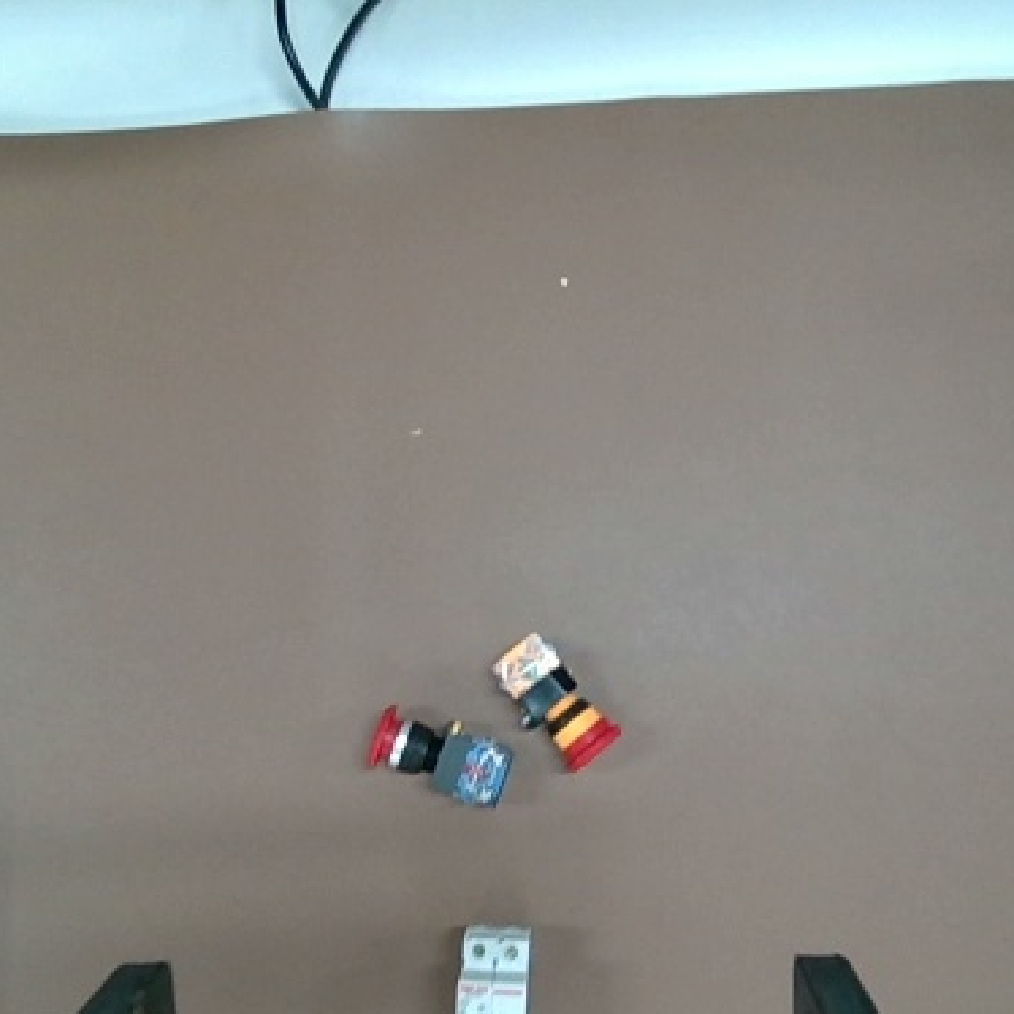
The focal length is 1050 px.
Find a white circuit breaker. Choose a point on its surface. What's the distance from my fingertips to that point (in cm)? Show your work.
Where the fingertips would meet: at (484, 977), depth ~ 16.4 cm
White circuit breaker: at (497, 950), depth ~ 56.3 cm
Forward = object depth - fingertip depth = 56.3 - 16.4 = 39.9 cm
Right of the fingertips ~ -1.9 cm
Down from the fingertips ~ 13.1 cm
Straight-line distance = sqrt(forward**2 + right**2 + down**2) = sqrt(39.9**2 + (-1.9)**2 + 13.1**2) = 42.0 cm
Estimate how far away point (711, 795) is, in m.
0.61
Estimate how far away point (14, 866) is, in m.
0.61
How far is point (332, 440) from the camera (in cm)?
62.8
